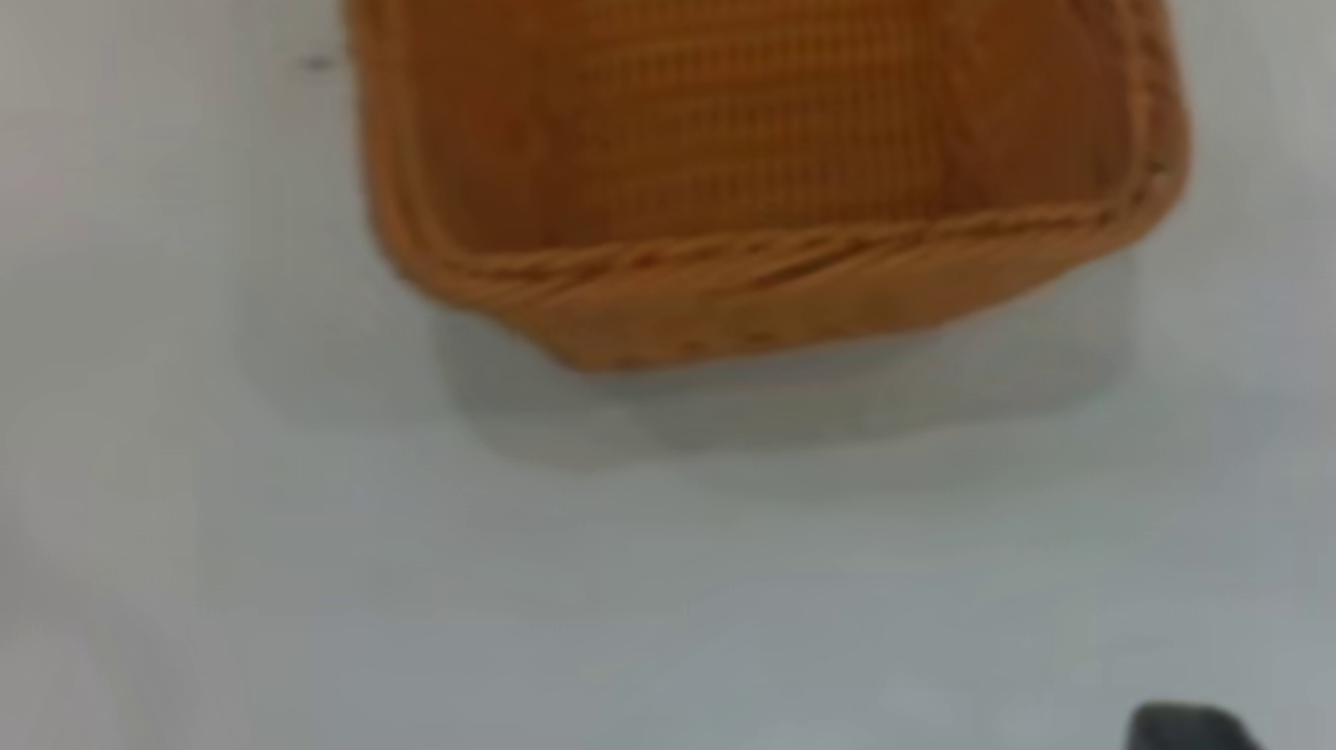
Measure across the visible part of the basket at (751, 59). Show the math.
Actual size ≈ 20.1 cm
Edges: (360, 69), (1174, 69)
Apparent size = 1174 − 360 = 814 px
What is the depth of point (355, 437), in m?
0.462
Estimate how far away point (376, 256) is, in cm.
48.5
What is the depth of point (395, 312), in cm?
47.7
